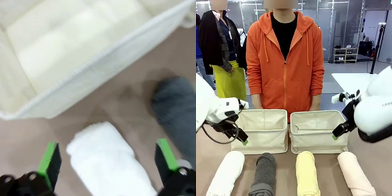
* **Euclidean distance the spot at pixel column 102, row 151 to the fluffy white towel roll at column 107, row 167:** 24 mm
* **the fluffy white towel roll at column 107, row 167 distance from viewpoint:** 217 mm
* **range to the spot at pixel column 135, row 184:** 217 mm
* **the spot at pixel column 52, row 120 depth estimate:** 292 mm
* **Distance (the spot at pixel column 135, row 117, the spot at pixel column 77, row 132):** 102 mm
